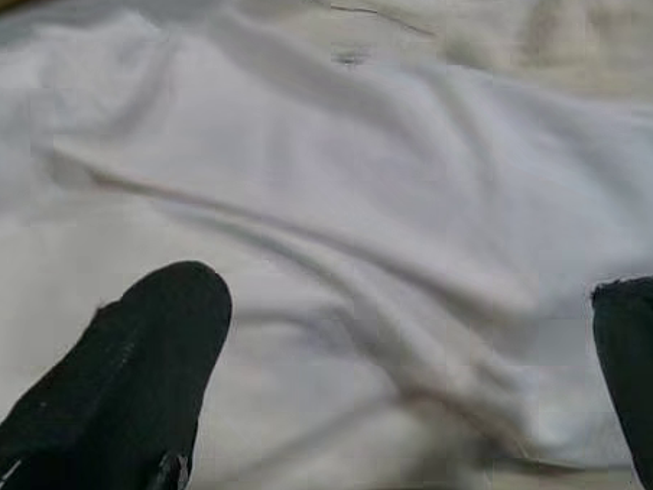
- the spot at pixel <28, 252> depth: 20.9 centimeters
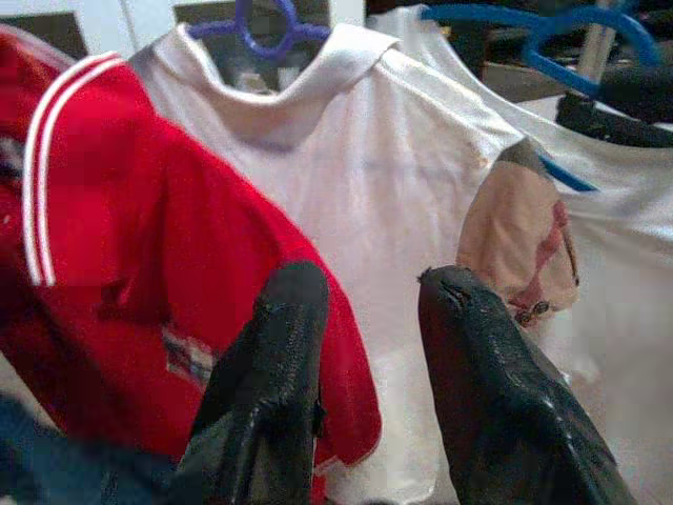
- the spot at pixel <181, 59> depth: 29.8 centimeters
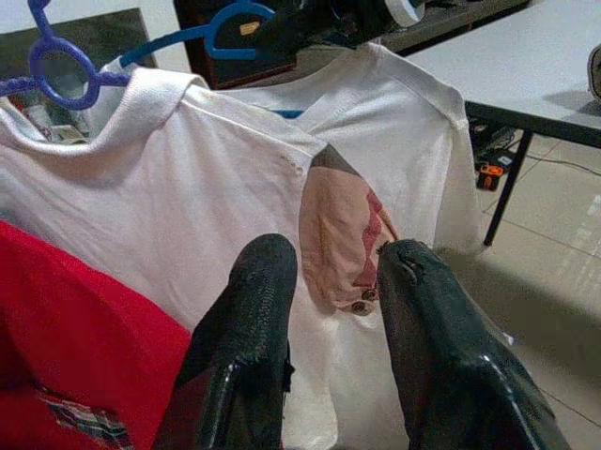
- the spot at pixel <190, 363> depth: 6.3 centimeters
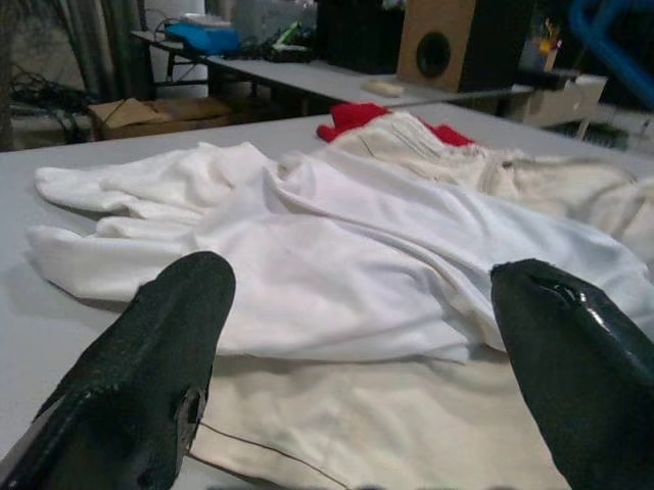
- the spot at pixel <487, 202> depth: 29.7 centimeters
